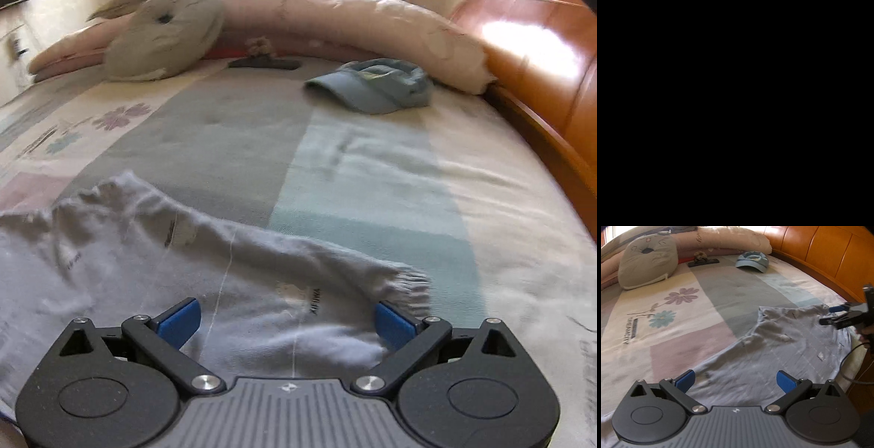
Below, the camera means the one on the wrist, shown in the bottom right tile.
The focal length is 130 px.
In this image, the depth of the grey cushion at pixel (647, 261) is roughly 36.0 centimetres.
In this image, the depth of the rolled quilt at pixel (730, 241) is roughly 63.0 centimetres.
In this image, the depth of the bedspread at pixel (660, 314) is roughly 28.0 centimetres.
In this image, the depth of the blue cap at pixel (752, 260) is roughly 52.9 centimetres.
In this image, the depth of the pale grey-blue T-shirt at pixel (780, 349) is roughly 23.7 centimetres.
In this image, the depth of the surface at (733, 310) is roughly 30.8 centimetres.
Judging by eye, the surface at (763, 335) is 24.9 centimetres from the camera.
